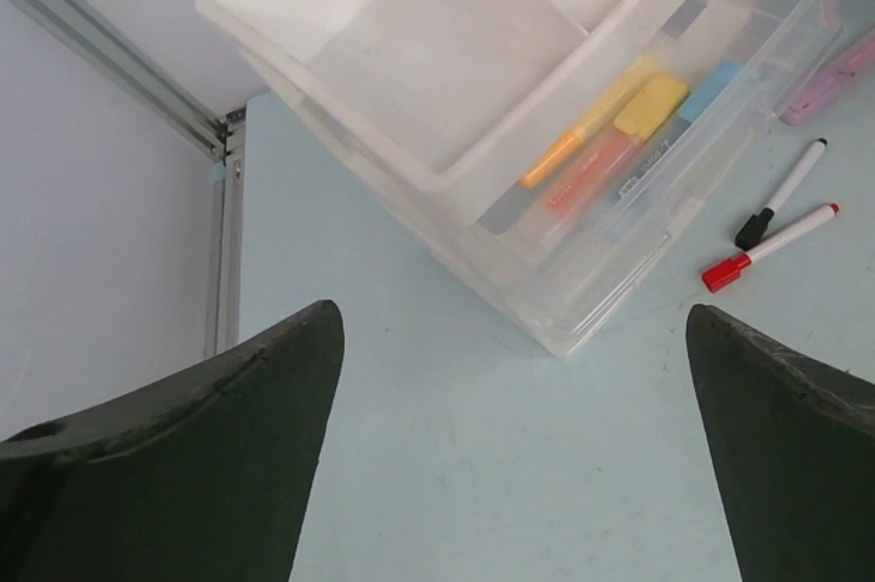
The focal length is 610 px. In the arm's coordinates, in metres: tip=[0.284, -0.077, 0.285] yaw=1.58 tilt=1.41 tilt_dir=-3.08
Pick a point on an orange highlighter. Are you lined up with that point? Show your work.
Orange highlighter: at (615, 149)
Spot straight below the gripper: (646, 482)
Offset right in the picture ≈ 0.018 m (as if seen from straight overhead; perspective puts the point's pixel left of the landing spot)
Offset up in the picture ≈ 0.140 m
Picture right, in the arm's axes = (cos(yaw), sin(yaw)) = (cos(1.58), sin(1.58)) = (-0.009, 1.000)
Picture up, in the arm's axes = (-sin(yaw), cos(yaw)) = (-1.000, -0.009)
Move = offset right * picture right + offset up * picture up = 0.018 * (-0.009, 1.000) + 0.140 * (-1.000, -0.009) = (-0.140, 0.017) m
New position = tip + move = (0.284, -0.077) + (-0.140, 0.017) = (0.144, -0.060) m
Length of the move = sqrt((-0.140)^2 + 0.017^2) = 0.141 m
Lined up (within 0.02 m)? 0.141 >= 0.02, so no
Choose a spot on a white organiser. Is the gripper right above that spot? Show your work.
White organiser: at (441, 26)
Spot straight below the gripper: (646, 482)
Offset right in the picture ≈ -0.059 m
Offset up in the picture ≈ 0.198 m
Picture right, in the arm's axes = (cos(yaw), sin(yaw)) = (cos(1.58), sin(1.58)) = (-0.009, 1.000)
Picture up, in the arm's axes = (-sin(yaw), cos(yaw)) = (-1.000, -0.009)
Move = offset right * picture right + offset up * picture up = -0.059 * (-0.009, 1.000) + 0.198 * (-1.000, -0.009) = (-0.197, -0.061) m
New position = tip + move = (0.284, -0.077) + (-0.197, -0.061) = (0.087, -0.138) m
Length of the move = sqrt((-0.197)^2 + (-0.061)^2) = 0.206 m
Lined up (within 0.02 m)? 0.206 >= 0.02, so no
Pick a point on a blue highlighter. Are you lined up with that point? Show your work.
Blue highlighter: at (705, 93)
Spot straight below the gripper: (646, 482)
Offset right in the picture ≈ 0.068 m
Offset up in the picture ≈ 0.163 m
Picture right, in the arm's axes = (cos(yaw), sin(yaw)) = (cos(1.58), sin(1.58)) = (-0.009, 1.000)
Picture up, in the arm's axes = (-sin(yaw), cos(yaw)) = (-1.000, -0.009)
Move = offset right * picture right + offset up * picture up = 0.068 * (-0.009, 1.000) + 0.163 * (-1.000, -0.009) = (-0.164, 0.067) m
New position = tip + move = (0.284, -0.077) + (-0.164, 0.067) = (0.120, -0.010) m
Length of the move = sqrt((-0.164)^2 + 0.067^2) = 0.177 m
Lined up (within 0.02 m)? 0.177 >= 0.02, so no
